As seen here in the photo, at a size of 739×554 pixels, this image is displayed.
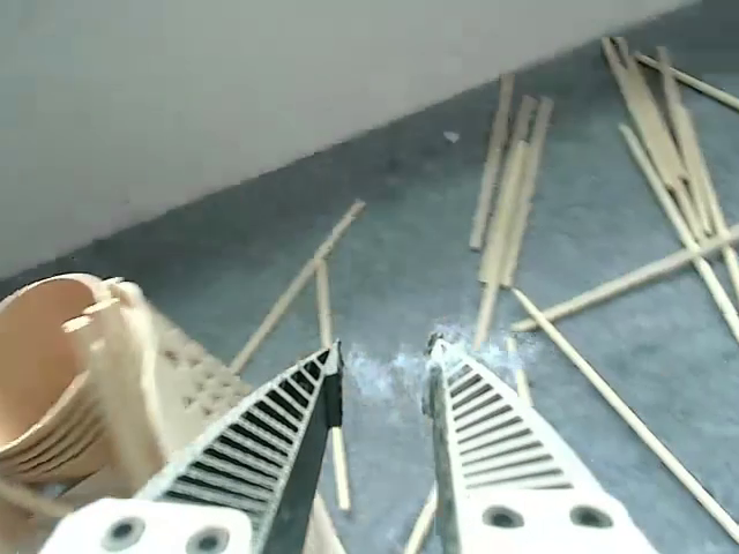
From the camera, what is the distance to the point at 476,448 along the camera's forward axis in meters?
0.093

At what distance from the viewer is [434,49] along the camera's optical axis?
47.1cm

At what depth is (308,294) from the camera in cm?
37.7

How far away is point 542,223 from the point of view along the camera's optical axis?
0.361 m

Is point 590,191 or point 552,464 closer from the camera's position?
point 552,464

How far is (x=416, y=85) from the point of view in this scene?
48.0 cm

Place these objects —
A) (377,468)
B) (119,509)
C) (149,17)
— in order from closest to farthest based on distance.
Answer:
(119,509) → (377,468) → (149,17)

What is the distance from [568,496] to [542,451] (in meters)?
0.013

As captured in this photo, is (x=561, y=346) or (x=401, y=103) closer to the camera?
(x=561, y=346)

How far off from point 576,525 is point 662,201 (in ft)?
1.102

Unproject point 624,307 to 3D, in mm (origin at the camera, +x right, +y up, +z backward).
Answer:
(158, -22, -316)

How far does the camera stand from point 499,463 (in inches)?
3.52

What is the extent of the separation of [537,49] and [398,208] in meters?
0.211

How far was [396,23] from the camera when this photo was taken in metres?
0.460

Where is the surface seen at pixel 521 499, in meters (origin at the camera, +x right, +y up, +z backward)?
(0.024, -0.034, -0.077)

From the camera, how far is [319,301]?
0.372 metres
